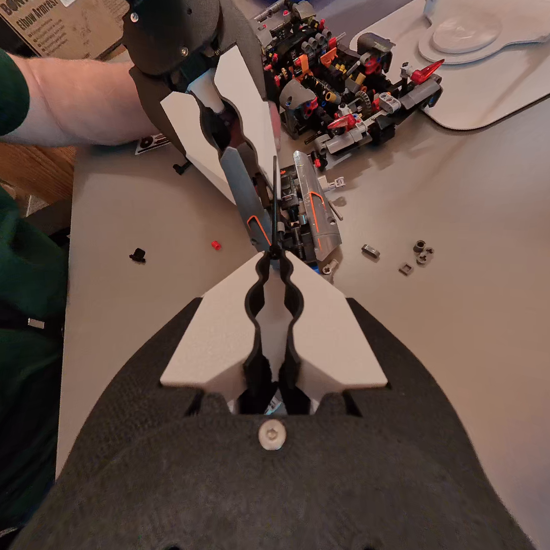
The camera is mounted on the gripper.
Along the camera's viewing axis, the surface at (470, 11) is 0.259 m out.
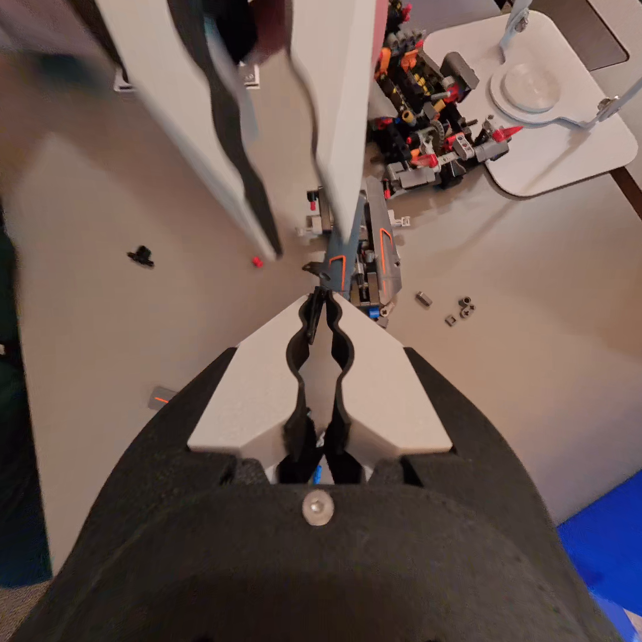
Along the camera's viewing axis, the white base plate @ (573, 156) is 0.280 m out.
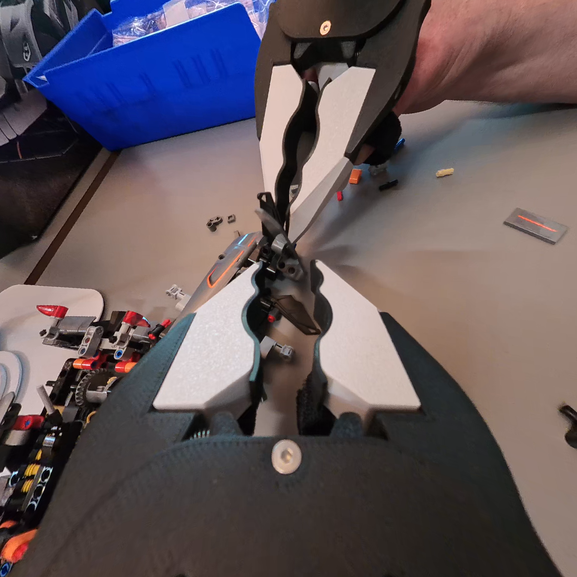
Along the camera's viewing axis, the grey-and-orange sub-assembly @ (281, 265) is 0.171 m out.
